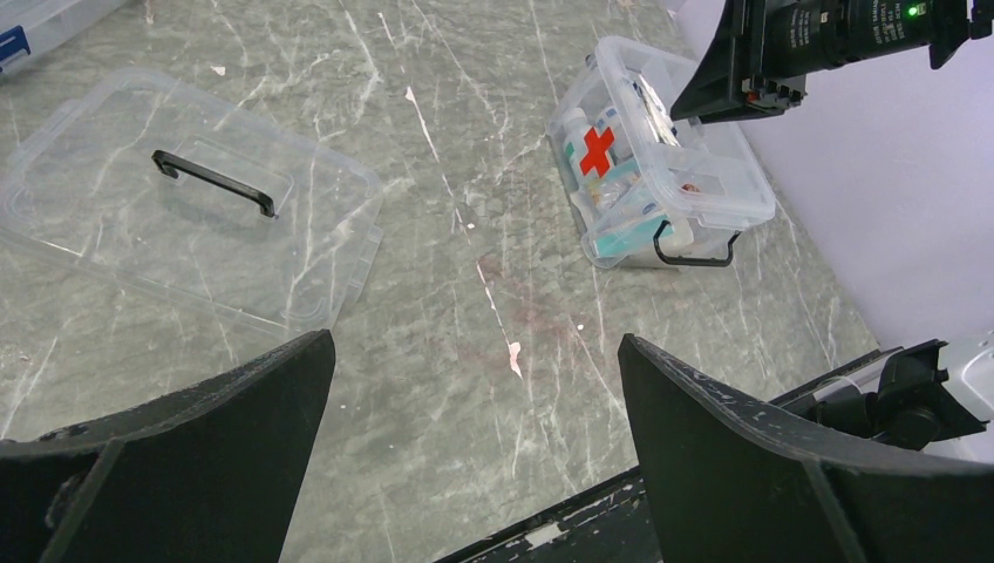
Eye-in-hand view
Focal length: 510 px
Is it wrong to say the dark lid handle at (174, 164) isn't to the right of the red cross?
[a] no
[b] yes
a
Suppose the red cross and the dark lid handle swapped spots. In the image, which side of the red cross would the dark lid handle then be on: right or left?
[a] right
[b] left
a
